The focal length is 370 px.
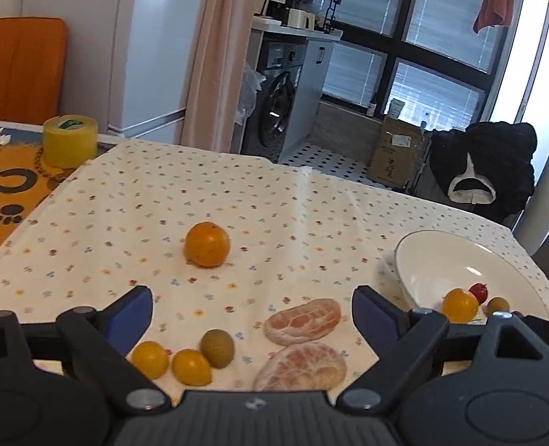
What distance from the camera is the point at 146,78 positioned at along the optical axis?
937mm

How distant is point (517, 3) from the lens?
1.73m

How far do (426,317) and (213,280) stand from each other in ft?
0.83

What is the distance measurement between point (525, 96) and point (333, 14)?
5.189 feet

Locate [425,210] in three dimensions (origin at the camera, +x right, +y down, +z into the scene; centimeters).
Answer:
(24.8, -1.9, 57.2)

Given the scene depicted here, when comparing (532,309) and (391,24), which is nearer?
(532,309)

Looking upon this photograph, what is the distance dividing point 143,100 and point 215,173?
604mm

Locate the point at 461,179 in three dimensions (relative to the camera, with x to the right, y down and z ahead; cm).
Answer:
(66.1, -14.4, 117.9)

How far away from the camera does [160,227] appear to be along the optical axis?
361 mm

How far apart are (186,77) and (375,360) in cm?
109.0

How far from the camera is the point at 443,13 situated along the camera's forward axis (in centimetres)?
221.7

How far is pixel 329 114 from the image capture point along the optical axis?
279.4 cm

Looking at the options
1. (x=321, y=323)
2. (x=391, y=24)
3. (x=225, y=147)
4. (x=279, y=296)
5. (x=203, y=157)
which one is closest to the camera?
(x=321, y=323)

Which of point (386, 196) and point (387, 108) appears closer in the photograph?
point (386, 196)

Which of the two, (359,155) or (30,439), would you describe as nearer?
(30,439)

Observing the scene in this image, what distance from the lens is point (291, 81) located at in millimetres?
1975

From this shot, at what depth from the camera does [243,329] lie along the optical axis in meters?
0.29

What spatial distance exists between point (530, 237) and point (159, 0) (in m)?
1.50

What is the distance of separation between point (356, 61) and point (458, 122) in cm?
94.0

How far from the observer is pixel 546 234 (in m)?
1.12

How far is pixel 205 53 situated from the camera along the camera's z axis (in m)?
1.11

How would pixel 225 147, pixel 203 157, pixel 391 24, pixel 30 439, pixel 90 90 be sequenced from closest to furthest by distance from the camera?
pixel 30 439 < pixel 203 157 < pixel 90 90 < pixel 225 147 < pixel 391 24

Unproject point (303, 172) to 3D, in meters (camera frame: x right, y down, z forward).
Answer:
(0.045, -0.077, 0.564)
